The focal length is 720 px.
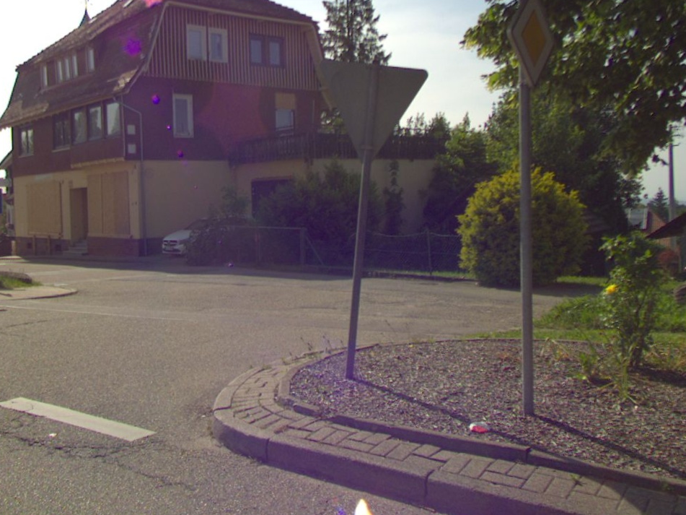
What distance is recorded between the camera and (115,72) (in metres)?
29.3

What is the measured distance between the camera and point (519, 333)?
32.1 ft

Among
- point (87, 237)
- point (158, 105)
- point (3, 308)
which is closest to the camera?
point (3, 308)

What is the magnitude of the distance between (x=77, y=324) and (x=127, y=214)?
63.9 ft

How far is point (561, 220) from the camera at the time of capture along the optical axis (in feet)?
49.1

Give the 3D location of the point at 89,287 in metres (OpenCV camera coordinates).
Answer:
(-6.69, 0.82, 18.37)

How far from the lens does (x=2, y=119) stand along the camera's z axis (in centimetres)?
3790

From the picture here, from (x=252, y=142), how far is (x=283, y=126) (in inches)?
91.8

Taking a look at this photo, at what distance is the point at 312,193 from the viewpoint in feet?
82.0

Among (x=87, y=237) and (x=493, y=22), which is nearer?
(x=493, y=22)

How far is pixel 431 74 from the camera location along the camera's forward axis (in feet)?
17.9

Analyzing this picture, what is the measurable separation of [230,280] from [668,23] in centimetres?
1505

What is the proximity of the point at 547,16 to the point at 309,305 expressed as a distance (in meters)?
9.37

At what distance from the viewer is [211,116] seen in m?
31.0

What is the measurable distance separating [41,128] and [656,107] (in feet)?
113

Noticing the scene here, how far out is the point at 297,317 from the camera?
38.7ft

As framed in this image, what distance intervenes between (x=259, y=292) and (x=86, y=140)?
57.7ft

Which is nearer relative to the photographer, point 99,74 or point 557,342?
point 557,342

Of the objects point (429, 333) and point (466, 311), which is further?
point (466, 311)

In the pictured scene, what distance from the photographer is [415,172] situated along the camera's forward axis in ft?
111

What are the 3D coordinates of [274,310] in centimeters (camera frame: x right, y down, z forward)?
(-122, 89, 1272)

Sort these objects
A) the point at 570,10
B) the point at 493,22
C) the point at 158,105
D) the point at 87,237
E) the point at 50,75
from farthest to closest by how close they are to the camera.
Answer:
1. the point at 50,75
2. the point at 87,237
3. the point at 158,105
4. the point at 493,22
5. the point at 570,10

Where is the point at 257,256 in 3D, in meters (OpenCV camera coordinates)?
(-2.60, -0.03, 21.80)
